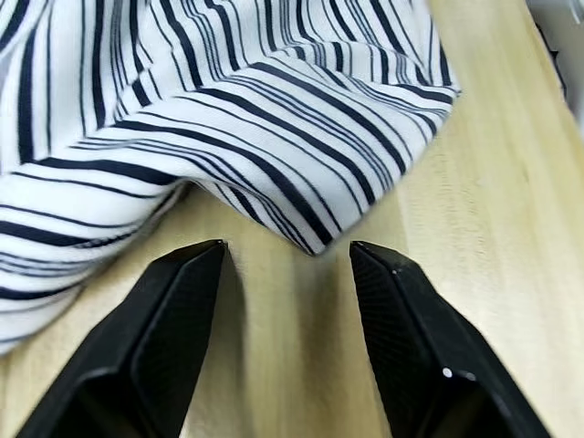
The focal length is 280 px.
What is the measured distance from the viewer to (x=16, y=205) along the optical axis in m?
0.079

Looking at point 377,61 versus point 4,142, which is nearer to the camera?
point 4,142

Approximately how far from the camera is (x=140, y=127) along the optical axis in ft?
0.311

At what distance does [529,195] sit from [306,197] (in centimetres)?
9.8

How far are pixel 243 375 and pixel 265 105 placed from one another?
0.309 ft

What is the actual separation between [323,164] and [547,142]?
10.8 centimetres

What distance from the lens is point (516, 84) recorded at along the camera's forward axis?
13.1 cm

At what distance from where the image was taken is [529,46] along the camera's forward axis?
139mm

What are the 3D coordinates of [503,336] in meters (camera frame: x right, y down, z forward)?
(0.076, 0.037, 0.101)

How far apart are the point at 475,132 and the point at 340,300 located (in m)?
0.096

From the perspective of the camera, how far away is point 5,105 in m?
0.085

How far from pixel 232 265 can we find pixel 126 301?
0.134 feet

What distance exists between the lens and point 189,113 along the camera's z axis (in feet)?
0.321

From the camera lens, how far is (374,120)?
0.111 meters

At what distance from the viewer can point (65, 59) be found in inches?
3.66

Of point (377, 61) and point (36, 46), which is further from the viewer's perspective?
point (377, 61)

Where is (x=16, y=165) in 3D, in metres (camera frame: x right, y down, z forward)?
(-0.086, -0.022, 0.084)

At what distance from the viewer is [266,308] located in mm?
96

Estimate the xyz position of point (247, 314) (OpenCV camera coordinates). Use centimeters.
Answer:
(-1.6, 2.7, 9.5)

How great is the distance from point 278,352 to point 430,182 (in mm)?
88
